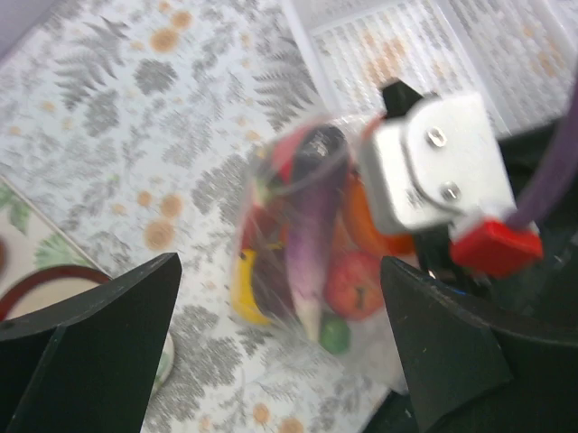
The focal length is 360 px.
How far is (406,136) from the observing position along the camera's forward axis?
0.122 meters

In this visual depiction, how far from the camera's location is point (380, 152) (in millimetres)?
125

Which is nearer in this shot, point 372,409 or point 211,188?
point 372,409

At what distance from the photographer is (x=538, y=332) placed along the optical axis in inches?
2.84

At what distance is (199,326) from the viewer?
0.431 meters

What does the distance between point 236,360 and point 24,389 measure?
38.5cm

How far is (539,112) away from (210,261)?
18.33 inches

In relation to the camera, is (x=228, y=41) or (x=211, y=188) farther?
(x=228, y=41)

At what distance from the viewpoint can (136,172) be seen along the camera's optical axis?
0.475 meters

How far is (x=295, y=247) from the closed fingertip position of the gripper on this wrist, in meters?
0.130

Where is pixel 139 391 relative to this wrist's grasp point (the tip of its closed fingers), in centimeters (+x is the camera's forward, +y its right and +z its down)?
(-3.9, -4.3, 3.6)

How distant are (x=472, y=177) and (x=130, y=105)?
48.8 centimetres

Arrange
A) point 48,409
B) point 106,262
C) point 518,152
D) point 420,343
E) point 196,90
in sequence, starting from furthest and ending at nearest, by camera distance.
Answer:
point 196,90 → point 106,262 → point 518,152 → point 420,343 → point 48,409

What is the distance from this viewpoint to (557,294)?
413 mm

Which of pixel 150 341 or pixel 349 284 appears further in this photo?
pixel 349 284

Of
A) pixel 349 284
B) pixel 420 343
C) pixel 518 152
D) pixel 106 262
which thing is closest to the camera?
pixel 420 343

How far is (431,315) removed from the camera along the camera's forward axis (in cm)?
9.9

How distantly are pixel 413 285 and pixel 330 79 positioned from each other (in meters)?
0.428

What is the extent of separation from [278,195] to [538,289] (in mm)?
349

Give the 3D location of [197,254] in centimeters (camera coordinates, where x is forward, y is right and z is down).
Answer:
(44.8, -10.7, 4.4)

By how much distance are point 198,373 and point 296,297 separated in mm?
210

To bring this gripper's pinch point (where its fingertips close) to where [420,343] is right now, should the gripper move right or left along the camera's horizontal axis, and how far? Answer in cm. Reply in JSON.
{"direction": "right", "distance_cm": 4.3}

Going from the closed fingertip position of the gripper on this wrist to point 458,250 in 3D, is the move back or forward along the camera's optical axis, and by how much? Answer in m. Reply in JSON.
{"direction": "back", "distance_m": 0.027}

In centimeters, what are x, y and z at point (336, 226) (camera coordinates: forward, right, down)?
(26.1, 4.0, 0.5)

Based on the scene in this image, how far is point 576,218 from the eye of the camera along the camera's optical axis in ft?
0.544

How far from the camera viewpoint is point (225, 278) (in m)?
0.440

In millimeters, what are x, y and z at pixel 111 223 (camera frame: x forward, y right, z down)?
(463, -224, 4)
